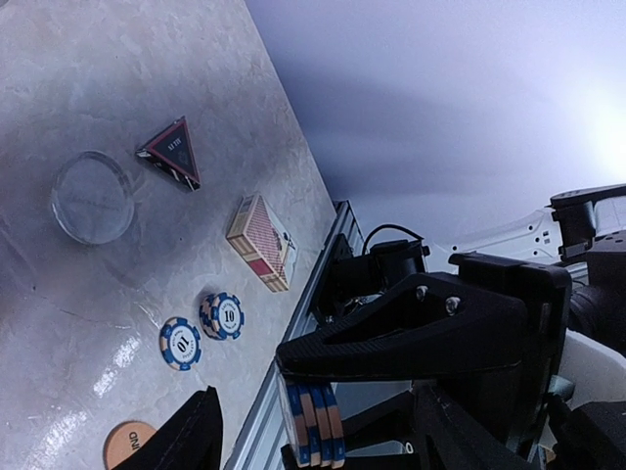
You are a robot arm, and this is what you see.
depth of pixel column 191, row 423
I'd say 2.8 in.
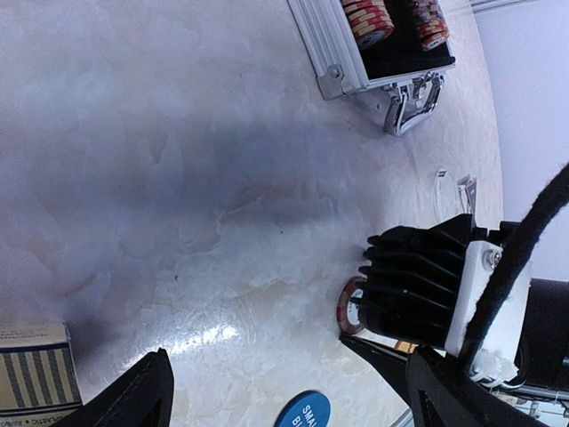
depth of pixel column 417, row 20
I'd say 9.4 in.
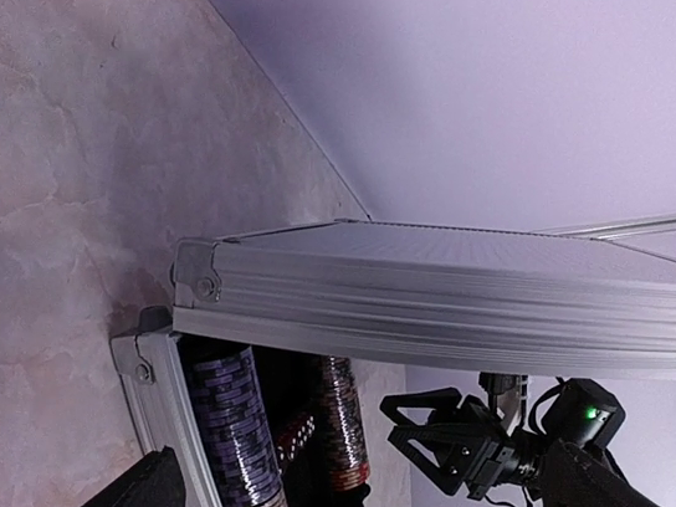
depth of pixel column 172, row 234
I'd say 8.1 in.
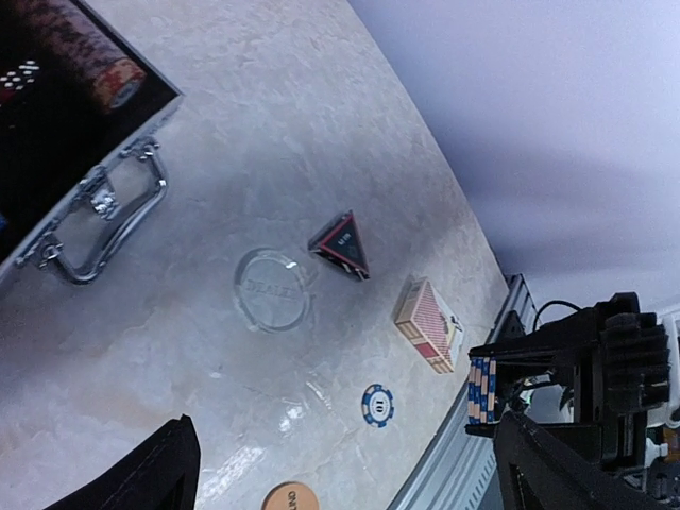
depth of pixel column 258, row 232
I'd say 11.6 in.
